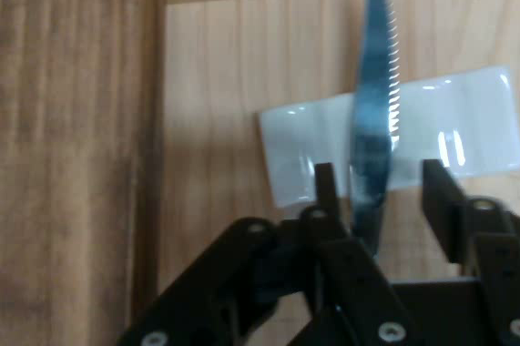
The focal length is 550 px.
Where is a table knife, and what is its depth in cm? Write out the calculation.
Pixel: (373, 83)
Edge pixels: (352, 115), (397, 116)
Size in the image = sqrt((397 - 352)^2 + (116 - 115)^2) = 45 px
Actual size ≈ 1.9 cm
Distance from the camera = focal length * actual size / size in the image = 550 * 1.9 / 45 = 23.2 cm
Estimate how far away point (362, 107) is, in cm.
23.2
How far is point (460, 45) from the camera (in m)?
0.254
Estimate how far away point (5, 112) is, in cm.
16.1
